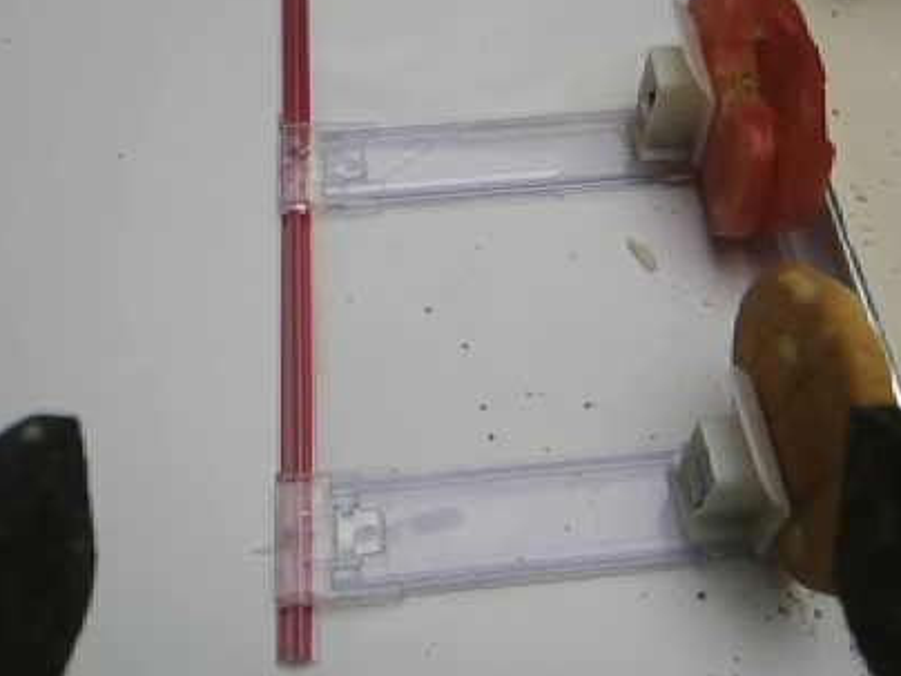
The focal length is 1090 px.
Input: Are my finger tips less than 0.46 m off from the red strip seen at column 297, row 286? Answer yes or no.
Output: Yes.
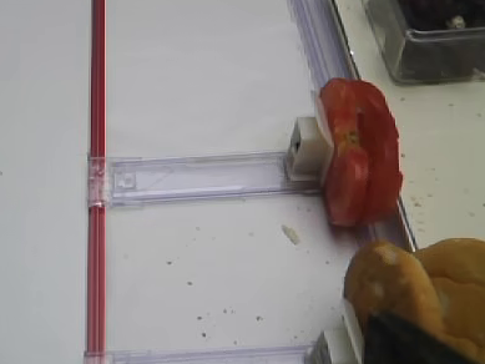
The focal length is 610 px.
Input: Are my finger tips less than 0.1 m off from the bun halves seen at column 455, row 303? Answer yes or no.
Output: No.
